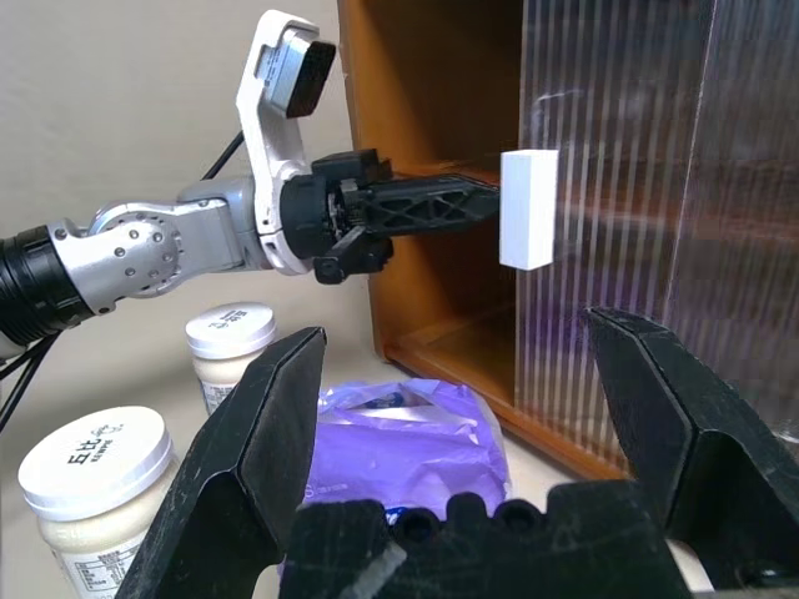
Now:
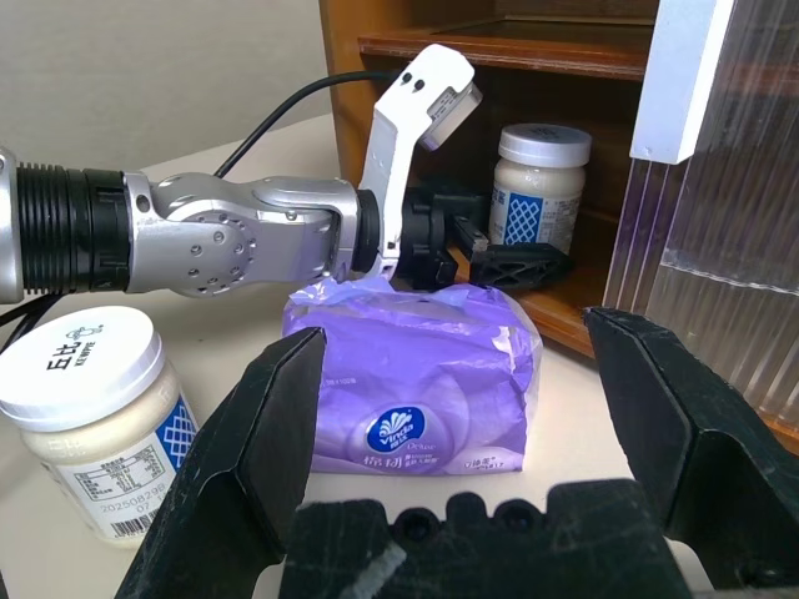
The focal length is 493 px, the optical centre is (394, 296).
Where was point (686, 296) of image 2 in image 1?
hidden
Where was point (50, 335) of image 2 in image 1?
[77, 430]
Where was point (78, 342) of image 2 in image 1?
[98, 439]
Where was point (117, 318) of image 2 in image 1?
[133, 418]
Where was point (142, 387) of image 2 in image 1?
[147, 483]
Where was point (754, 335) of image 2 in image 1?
hidden
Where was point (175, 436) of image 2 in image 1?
hidden
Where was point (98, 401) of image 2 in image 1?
[105, 494]
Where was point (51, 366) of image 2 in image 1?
[72, 460]
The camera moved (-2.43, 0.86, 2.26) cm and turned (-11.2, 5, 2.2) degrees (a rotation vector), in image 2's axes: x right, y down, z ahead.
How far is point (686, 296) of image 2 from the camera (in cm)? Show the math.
Same point in image 1: hidden, so can't triangulate
Depth by eye ≈ 22.1 cm
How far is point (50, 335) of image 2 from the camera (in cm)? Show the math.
Same point in image 1: (77, 430)
Lens distortion: small
Without the rotation = (77, 430) rotated by (11.2, -5, -2.2) degrees = (30, 349)
Shift in x = 30 − 50 = -20 px
Pixels from centre = 30 − 394 = -364 px
Depth = (focal length × move right − pixels from centre × move ahead) / shift = (493 × (-2.43) − (-364) × 2.26) / (-20) = (-1197.99 − (-822.64)) / (-20) = -375.35 / (-20) = 18.8 cm
